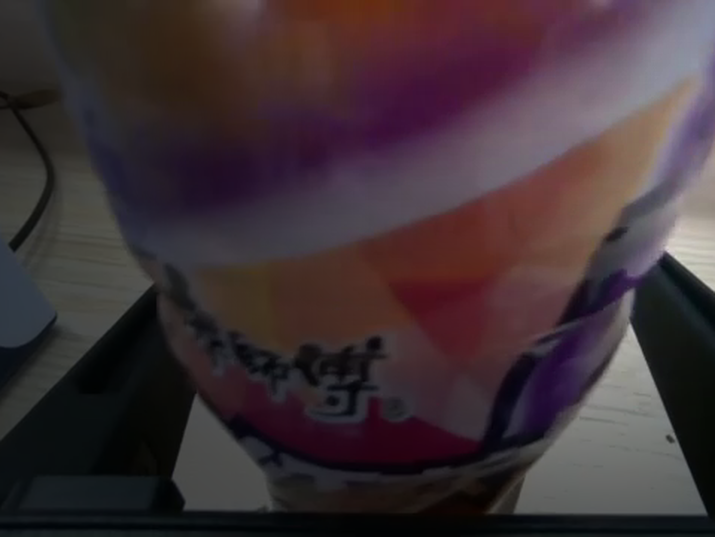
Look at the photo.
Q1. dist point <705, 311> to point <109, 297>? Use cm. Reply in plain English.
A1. The Euclidean distance from point <705, 311> to point <109, 297> measures 25.8 centimetres.

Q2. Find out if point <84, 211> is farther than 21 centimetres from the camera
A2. Yes.

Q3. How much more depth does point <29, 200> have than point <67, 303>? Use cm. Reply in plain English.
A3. The camera's distance to point <29, 200> is greater than its distance to point <67, 303> by 7.6 centimetres.

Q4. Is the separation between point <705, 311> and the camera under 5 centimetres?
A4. No.

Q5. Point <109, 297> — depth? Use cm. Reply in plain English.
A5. In camera coordinates, point <109, 297> has a depth of 25.9 centimetres.

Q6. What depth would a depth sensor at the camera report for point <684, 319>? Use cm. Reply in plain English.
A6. The depth of point <684, 319> is 8.7 centimetres.

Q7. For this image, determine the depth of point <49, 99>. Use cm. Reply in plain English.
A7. From the viewpoint of this photo, point <49, 99> is 46.8 centimetres away.

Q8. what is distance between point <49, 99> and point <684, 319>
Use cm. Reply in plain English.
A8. Taking depth into account, point <49, 99> and point <684, 319> are 54.0 centimetres apart.

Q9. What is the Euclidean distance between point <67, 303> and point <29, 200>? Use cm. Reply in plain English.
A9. A straight line from point <67, 303> to point <29, 200> would be 12.0 centimetres long.

